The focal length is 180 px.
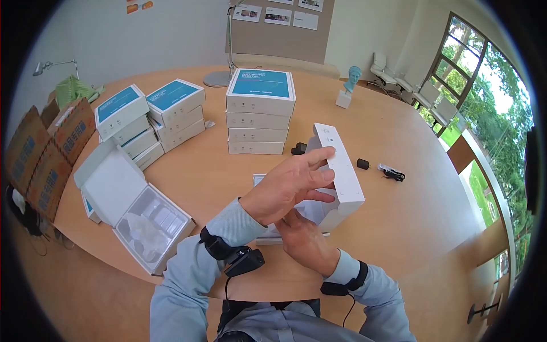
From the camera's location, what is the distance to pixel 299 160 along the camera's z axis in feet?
0.796

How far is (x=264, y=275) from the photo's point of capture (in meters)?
0.349

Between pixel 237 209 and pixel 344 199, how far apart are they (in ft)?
0.502

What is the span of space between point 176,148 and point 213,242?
0.435 m

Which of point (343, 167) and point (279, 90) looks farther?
point (279, 90)

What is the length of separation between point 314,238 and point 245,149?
13.59 inches

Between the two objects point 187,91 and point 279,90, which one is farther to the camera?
point 187,91

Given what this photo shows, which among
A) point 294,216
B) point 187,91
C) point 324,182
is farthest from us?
point 187,91

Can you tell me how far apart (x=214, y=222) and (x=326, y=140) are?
23.5 cm

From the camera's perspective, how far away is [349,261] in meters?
0.284

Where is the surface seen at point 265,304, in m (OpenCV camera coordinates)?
(-0.020, 0.453, 0.467)

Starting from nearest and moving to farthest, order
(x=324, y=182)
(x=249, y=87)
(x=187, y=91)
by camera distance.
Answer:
(x=324, y=182) < (x=249, y=87) < (x=187, y=91)

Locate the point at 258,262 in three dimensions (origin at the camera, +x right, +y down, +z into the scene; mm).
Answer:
(-20, 138, 239)

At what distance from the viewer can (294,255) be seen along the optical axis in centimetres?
29.3

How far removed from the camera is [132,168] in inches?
14.56

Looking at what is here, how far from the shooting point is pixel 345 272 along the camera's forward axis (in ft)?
0.901

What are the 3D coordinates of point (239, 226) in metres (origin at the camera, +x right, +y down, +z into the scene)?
(-0.044, 0.076, 0.228)

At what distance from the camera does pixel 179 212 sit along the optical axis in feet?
1.224

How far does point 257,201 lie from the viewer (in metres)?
0.219

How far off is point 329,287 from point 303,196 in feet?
0.738

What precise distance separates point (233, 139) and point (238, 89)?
0.153 meters

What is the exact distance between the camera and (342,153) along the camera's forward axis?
295 millimetres

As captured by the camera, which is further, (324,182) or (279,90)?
(279,90)
